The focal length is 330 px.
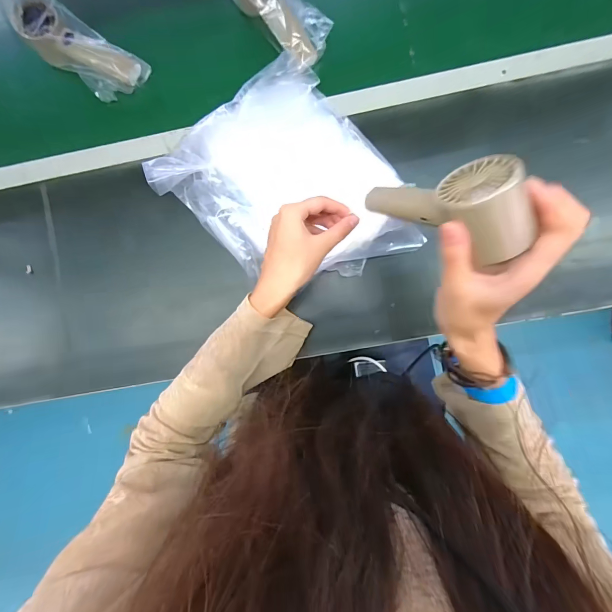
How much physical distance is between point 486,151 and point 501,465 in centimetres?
38.3

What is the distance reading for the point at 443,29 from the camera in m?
0.422

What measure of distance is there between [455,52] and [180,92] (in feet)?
1.281

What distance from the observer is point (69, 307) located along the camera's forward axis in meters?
0.447

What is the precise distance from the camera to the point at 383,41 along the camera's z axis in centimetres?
44.4

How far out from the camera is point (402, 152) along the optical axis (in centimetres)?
47.5

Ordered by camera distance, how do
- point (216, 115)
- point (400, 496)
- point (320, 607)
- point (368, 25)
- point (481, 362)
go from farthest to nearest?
point (368, 25) > point (216, 115) > point (481, 362) > point (400, 496) > point (320, 607)

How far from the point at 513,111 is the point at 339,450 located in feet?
1.508

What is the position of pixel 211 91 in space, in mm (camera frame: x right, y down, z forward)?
(-143, -324, 472)

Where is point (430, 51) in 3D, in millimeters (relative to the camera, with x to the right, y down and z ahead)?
(167, -345, 435)

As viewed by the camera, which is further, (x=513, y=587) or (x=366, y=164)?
(x=366, y=164)

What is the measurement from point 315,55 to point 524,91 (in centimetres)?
26.9

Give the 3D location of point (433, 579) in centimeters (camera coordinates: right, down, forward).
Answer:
(7.5, 16.1, 21.0)

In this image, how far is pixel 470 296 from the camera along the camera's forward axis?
0.262 metres

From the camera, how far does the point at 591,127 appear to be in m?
0.425

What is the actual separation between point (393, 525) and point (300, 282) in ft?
0.657

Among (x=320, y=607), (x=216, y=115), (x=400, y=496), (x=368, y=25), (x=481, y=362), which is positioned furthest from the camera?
(x=368, y=25)

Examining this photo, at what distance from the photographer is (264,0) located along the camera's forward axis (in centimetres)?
39.0

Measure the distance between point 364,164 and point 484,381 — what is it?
0.943 ft

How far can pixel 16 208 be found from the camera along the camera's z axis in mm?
488

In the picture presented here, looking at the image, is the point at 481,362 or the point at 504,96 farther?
the point at 504,96

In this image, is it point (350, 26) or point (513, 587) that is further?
point (350, 26)

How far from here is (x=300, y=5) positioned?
0.417 meters
